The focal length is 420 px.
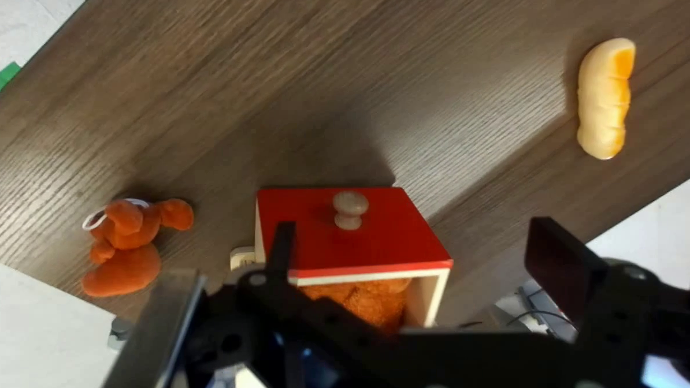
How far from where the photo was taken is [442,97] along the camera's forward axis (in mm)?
305

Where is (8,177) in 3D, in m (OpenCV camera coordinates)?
(-0.217, -0.011, 0.275)

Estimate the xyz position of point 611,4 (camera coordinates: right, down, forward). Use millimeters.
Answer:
(183, -130, 291)

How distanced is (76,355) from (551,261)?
169.1 centimetres

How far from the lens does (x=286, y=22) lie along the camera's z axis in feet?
0.835

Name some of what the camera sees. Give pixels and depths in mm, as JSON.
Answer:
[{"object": "knob", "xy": [349, 203], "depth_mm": 280}]

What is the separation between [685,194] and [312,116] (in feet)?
1.343

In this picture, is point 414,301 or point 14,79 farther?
point 414,301

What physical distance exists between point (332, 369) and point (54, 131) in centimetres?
26.4

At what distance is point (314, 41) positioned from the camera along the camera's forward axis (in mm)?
264

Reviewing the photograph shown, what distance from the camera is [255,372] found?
11.1 cm

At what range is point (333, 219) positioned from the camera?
0.289 meters

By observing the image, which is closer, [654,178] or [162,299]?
[162,299]

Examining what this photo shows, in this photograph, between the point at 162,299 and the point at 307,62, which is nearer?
the point at 162,299

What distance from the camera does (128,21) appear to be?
238mm

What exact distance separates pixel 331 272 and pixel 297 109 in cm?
11.5

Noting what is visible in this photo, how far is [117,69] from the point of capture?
0.250 metres

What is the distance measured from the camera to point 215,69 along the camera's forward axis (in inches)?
10.31
